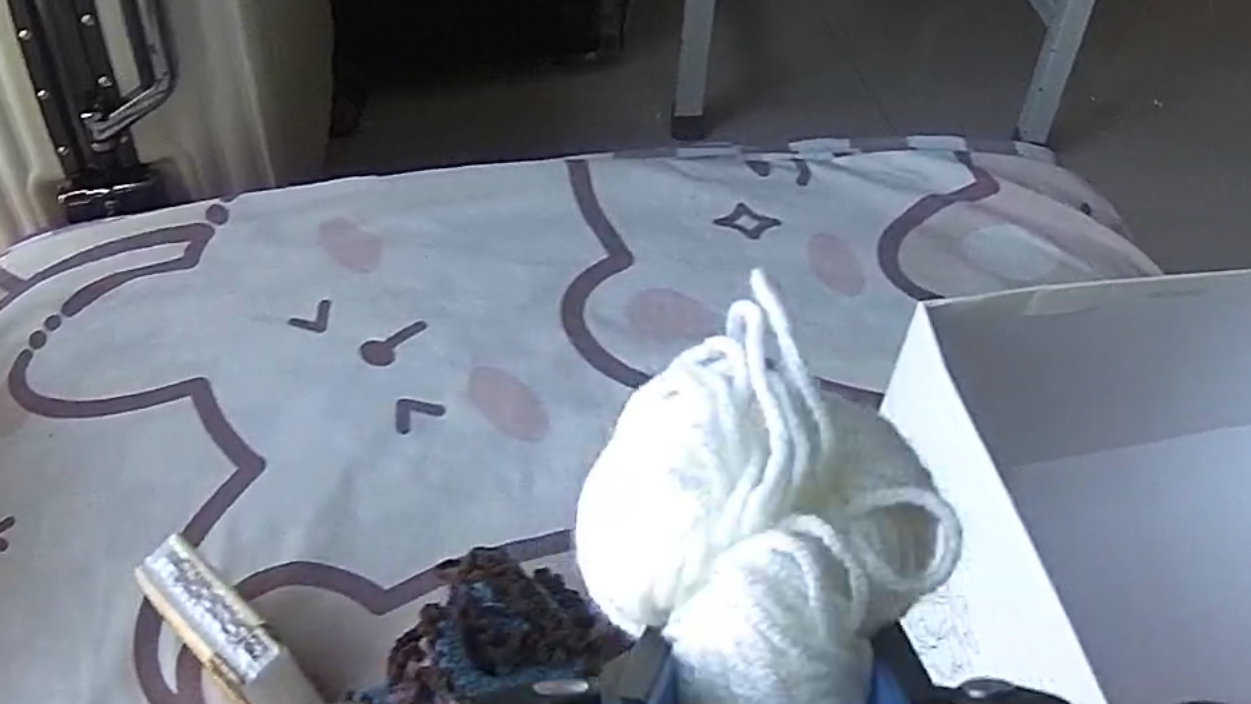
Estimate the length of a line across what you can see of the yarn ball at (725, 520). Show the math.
True size: about 5.2 cm
Edges: (626, 406), (867, 685)
Size in pixels = sqrt((867 - 626)^2 + (685 - 406)^2) = 369 px
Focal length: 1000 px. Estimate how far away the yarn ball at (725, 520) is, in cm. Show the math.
Distance from the camera = focal length * true size / size in pixels = 1000 * 5.2 / 369 = 14.1 cm
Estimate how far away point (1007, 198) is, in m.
0.600
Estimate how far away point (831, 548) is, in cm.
13.0
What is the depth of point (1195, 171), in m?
0.992
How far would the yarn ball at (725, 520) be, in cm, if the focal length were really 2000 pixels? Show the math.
Distance from the camera = focal length * true size / size in pixels = 2000 * 5.2 / 369 = 28.2 cm
